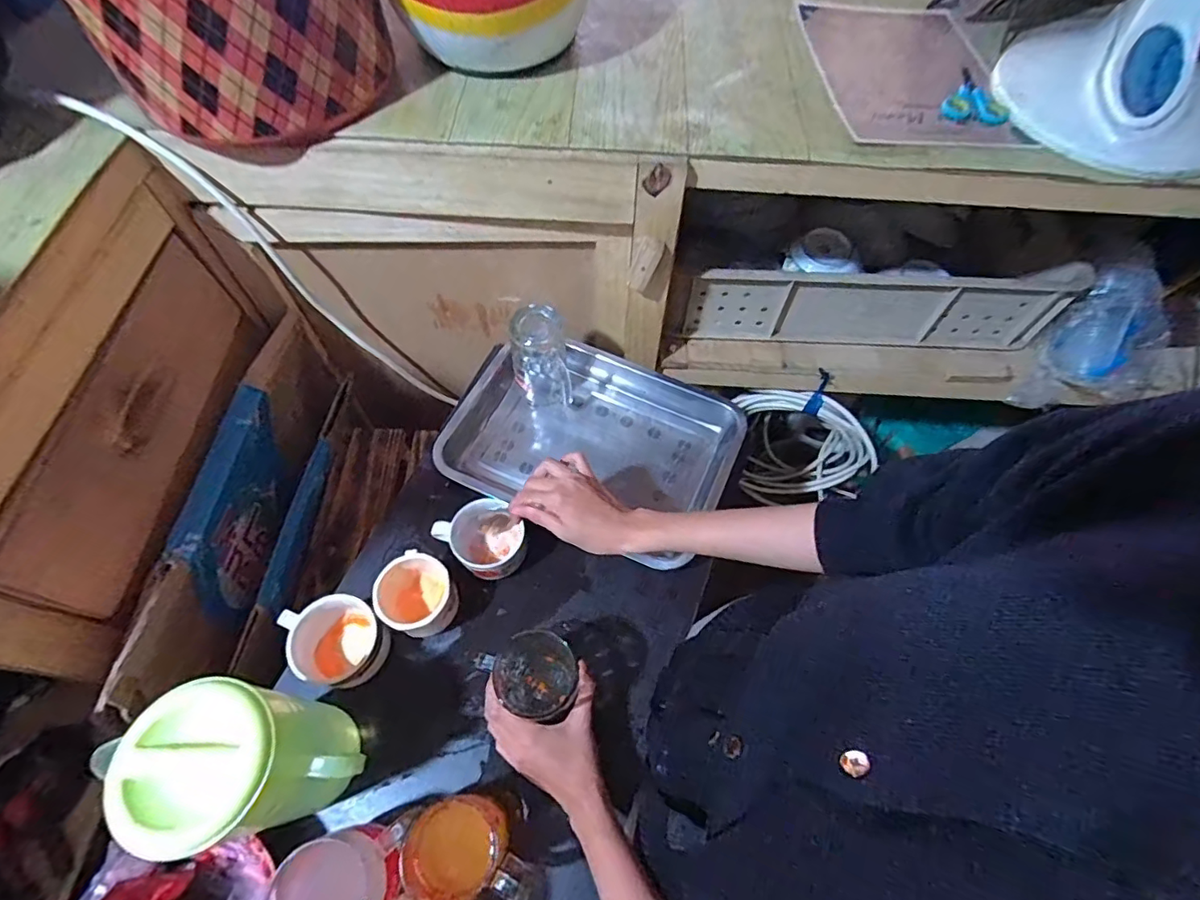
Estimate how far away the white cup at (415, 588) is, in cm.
59.8
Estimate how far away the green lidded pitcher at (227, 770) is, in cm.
46.2
